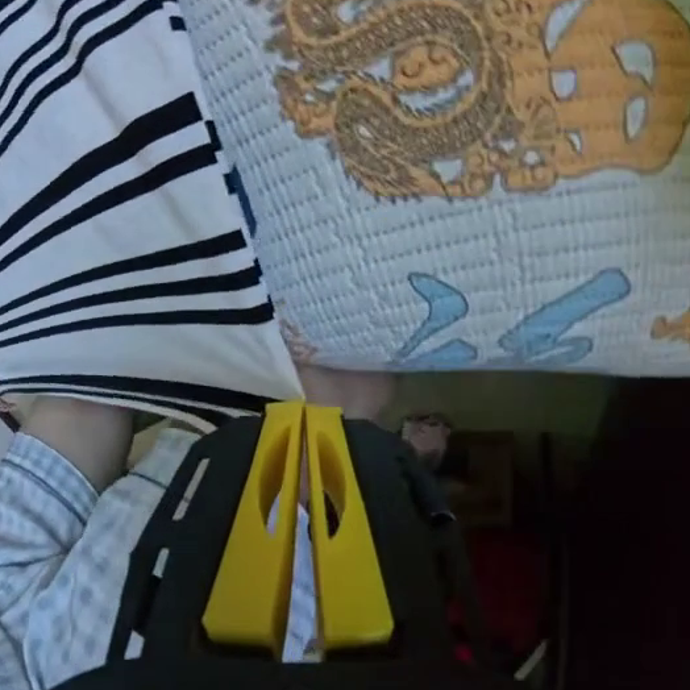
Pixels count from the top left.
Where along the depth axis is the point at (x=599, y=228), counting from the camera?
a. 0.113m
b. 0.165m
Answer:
b. 0.165m
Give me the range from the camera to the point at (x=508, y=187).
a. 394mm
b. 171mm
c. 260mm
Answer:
b. 171mm
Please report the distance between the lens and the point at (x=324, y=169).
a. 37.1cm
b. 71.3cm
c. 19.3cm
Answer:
c. 19.3cm
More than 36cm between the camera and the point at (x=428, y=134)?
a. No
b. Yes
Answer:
a. No
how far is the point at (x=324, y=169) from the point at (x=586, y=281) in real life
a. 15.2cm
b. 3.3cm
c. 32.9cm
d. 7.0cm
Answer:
a. 15.2cm
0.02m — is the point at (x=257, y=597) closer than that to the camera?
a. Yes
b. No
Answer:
b. No
